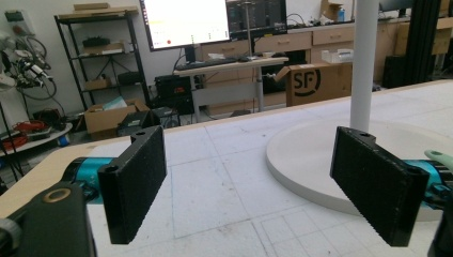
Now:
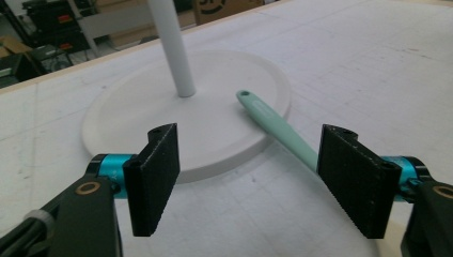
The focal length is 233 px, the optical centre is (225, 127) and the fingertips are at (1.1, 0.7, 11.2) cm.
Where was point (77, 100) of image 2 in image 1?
[244, 141]
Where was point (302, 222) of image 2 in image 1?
out of view
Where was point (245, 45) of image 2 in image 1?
[389, 118]
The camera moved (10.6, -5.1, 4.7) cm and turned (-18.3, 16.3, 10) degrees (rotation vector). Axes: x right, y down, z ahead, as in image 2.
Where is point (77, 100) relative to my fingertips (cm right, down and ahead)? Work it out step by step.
Match in image 1: (244, 141)
Lens distortion: small
Without the rotation = (244, 141) rotated by (18.3, -16.3, -10) degrees = (172, 67)
Disparity in x = 172 - 77 = 95 px
Pixels from centre = 172 - 225 = -53 px
Depth = (focal length * move right - pixels from centre * move ahead) / disparity = (233 * 10.6 - (-53) * 4.7) / 95 = (2469.8 - (-249.1)) / 95 = 2718.9 / 95 = 28.6 cm
Right of the camera: about -18.4 cm
Down from the camera: about -3.4 cm
From the fingertips = (right, down, depth) - fingertips = (-18.4, -3.4, 28.6) - (1.1, 0.7, 11.2) = (-19.5, -4.1, 17.4) cm
If I closed now, would that point be between the fingertips? no
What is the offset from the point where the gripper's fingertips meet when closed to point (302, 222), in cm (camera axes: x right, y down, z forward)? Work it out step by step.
Match in image 1: out of view, so can't triangulate
Estimated depth: about 13.7 cm
Right of the camera = (x - centre x) * depth / focal length = (302 - 225) * 13.7 / 233 = 4.5 cm
Down from the camera = (y - centre y) * depth / focal length = (222 - 127) * 13.7 / 233 = 5.6 cm
From the fingertips = (right, down, depth) - fingertips = (4.5, 5.6, 13.7) - (1.1, 0.7, 11.2) = (3.4, 4.9, 2.5) cm
If I closed now, would that point be between the fingertips? no
